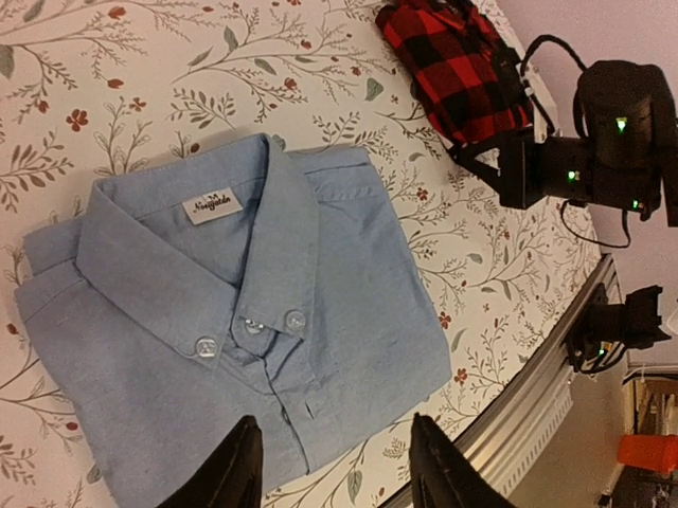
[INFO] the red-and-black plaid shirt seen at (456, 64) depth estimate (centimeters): 33.4
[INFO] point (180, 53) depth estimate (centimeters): 23.9
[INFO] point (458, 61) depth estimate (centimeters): 33.4
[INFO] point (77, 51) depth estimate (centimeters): 19.7
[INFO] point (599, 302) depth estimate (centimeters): 52.1
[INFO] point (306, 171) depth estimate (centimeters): 25.8
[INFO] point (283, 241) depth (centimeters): 22.0
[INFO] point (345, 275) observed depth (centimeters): 25.0
